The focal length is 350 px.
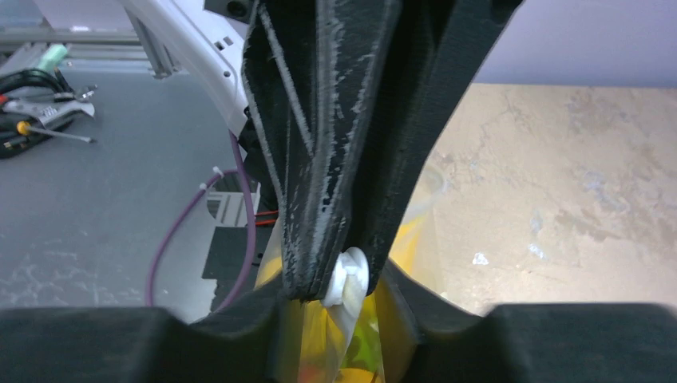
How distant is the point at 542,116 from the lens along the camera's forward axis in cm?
54.4

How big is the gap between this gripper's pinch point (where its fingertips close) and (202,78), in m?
0.254

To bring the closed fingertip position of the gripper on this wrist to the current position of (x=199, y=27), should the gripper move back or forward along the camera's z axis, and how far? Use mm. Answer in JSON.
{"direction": "forward", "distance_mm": 156}

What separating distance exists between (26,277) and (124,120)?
256 millimetres

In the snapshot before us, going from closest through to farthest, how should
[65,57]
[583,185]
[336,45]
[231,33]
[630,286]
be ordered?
[336,45], [231,33], [630,286], [583,185], [65,57]

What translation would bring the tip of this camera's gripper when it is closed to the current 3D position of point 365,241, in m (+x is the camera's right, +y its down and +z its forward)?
(0.007, -0.015, -0.062)

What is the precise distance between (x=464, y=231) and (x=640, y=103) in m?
0.423

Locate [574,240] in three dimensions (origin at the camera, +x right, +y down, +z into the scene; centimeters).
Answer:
(27.4, 5.3, 41.0)

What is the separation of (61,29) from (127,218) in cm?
55.6

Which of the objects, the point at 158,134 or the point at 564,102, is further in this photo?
the point at 564,102

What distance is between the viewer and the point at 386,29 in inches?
2.69

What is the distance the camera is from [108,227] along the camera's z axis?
1.357 ft

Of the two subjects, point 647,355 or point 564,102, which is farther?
point 564,102

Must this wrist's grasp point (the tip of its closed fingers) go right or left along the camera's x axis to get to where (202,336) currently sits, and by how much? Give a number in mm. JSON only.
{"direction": "left", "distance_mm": 16}

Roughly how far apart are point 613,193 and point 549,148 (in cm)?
9.9

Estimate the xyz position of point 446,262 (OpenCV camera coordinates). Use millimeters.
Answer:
(116, 76, 394)

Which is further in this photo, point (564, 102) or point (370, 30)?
point (564, 102)

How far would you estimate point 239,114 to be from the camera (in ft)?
1.024

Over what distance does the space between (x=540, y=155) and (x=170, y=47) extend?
0.483 metres

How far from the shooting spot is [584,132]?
20.58 inches

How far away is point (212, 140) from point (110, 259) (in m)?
0.204

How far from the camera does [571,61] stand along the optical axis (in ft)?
1.937

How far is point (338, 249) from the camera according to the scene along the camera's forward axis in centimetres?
8.2

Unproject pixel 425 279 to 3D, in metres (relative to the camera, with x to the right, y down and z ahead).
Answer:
(0.089, 0.092, 0.381)

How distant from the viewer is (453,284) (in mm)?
378

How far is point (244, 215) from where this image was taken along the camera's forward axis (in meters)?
0.421

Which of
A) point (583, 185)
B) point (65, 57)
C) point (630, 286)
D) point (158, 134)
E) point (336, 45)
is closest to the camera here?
point (336, 45)
